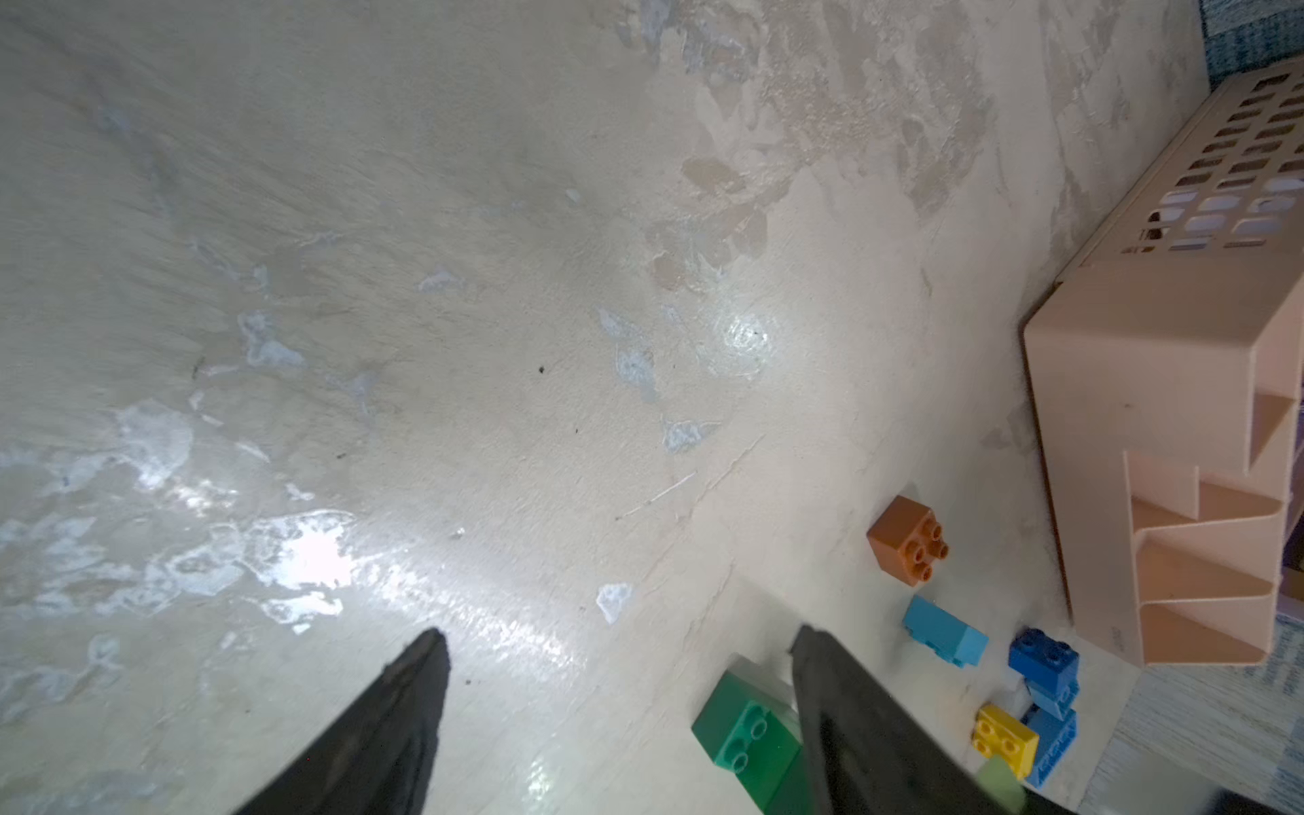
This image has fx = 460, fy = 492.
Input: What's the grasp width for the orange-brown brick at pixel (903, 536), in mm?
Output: around 36 millimetres
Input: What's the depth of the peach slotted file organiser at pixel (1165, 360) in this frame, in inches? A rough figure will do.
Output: around 9 inches
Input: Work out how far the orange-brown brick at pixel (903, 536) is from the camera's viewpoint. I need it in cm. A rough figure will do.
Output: around 24 centimetres
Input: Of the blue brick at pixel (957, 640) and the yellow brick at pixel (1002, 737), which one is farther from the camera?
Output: the yellow brick
